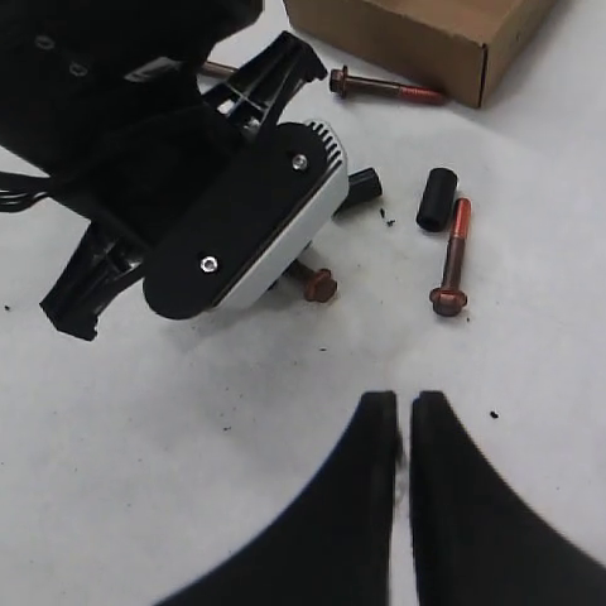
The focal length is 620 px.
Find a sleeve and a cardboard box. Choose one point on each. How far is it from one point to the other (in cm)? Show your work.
Sleeve: at (437, 197), depth ~ 35.5 cm
Cardboard box: at (418, 30), depth ~ 36.4 cm
Difference across the image ~ 9.9 cm
Depth difference = 36.4 - 35.5 = 0.9 cm
Straight-line distance = sqrt(difference across the image**2 + depth difference**2) = sqrt(9.9**2 + 0.9**2) = 9.9 cm
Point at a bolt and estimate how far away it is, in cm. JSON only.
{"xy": [455, 253], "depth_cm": 34.5}
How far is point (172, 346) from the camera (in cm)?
33.6
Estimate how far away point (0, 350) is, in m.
0.34
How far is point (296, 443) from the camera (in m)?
0.31
